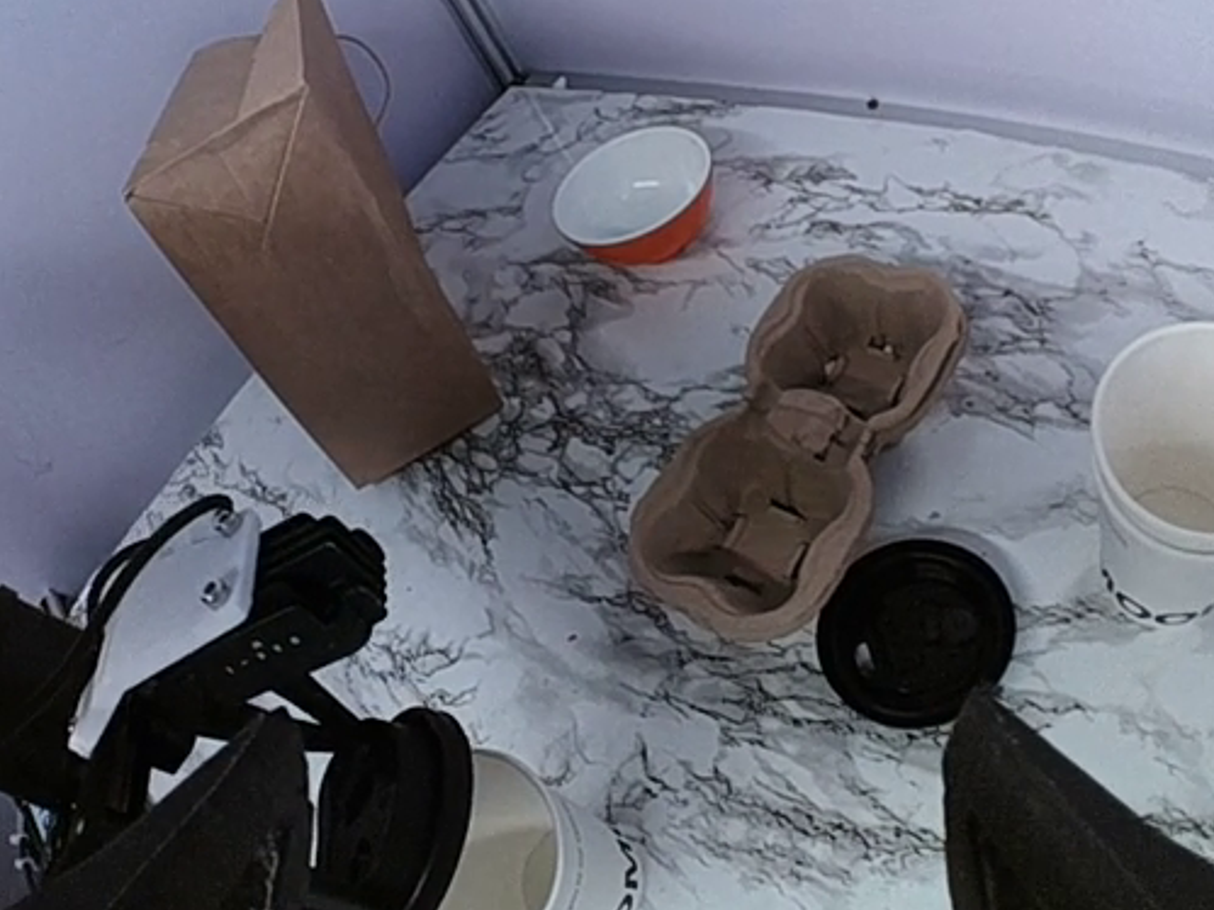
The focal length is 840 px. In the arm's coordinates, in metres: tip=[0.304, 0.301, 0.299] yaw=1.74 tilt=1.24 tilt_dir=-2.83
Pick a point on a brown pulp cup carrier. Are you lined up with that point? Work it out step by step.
Brown pulp cup carrier: pixel (796, 446)
Going straight down, the gripper lands at: (883, 895)
Gap right in the image ≈ -0.004 m
Gap up in the image ≈ 0.202 m
Image right, in the arm's axes = (cos(yaw), sin(yaw)) = (cos(1.74), sin(1.74)) = (-0.168, 0.986)
Image up, in the arm's axes = (-sin(yaw), cos(yaw)) = (-0.986, -0.168)
Move = gap right × image right + gap up × image up = -0.004 × (-0.168, 0.986) + 0.202 × (-0.986, -0.168) = (-0.199, -0.038) m
Target = tip + move = (0.304, 0.301) + (-0.199, -0.038) = (0.105, 0.263) m
Length of the move = √((-0.199)² + (-0.038)²) = 0.203 m
Lined up (within 0.02 m)? 0.203 ≥ 0.02, so no
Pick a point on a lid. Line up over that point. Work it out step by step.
Lid: pixel (383, 816)
Going straight down, the gripper lands at: (883, 895)
Gap right in the image ≈ -0.129 m
Gap up in the image ≈ 0.020 m
Image right, in the arm's axes = (cos(yaw), sin(yaw)) = (cos(1.74), sin(1.74)) = (-0.168, 0.986)
Image up, in the arm's axes = (-sin(yaw), cos(yaw)) = (-0.986, -0.168)
Move = gap right × image right + gap up × image up = -0.129 × (-0.168, 0.986) + 0.020 × (-0.986, -0.168) = (0.002, -0.131) m
Target = tip + move = (0.304, 0.301) + (0.002, -0.131) = (0.306, 0.170) m
Length of the move = √(0.002² + (-0.131)²) = 0.131 m
Lined up to begin with (within 0.02 m)? 0.131 ≥ 0.02, so no
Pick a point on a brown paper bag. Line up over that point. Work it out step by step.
Brown paper bag: pixel (310, 237)
Going straight down, the gripper lands at: (883, 895)
Gap right in the image ≈ -0.224 m
Gap up in the image ≈ 0.316 m
Image right, in the arm's axes = (cos(yaw), sin(yaw)) = (cos(1.74), sin(1.74)) = (-0.168, 0.986)
Image up, in the arm's axes = (-sin(yaw), cos(yaw)) = (-0.986, -0.168)
Move = gap right × image right + gap up × image up = -0.224 × (-0.168, 0.986) + 0.316 × (-0.986, -0.168) = (-0.274, -0.274) m
Target = tip + move = (0.304, 0.301) + (-0.274, -0.274) = (0.030, 0.027) m
Length of the move = √((-0.274)² + (-0.274)²) = 0.387 m
Lined up to begin with (within 0.02 m)? 0.387 ≥ 0.02, so no
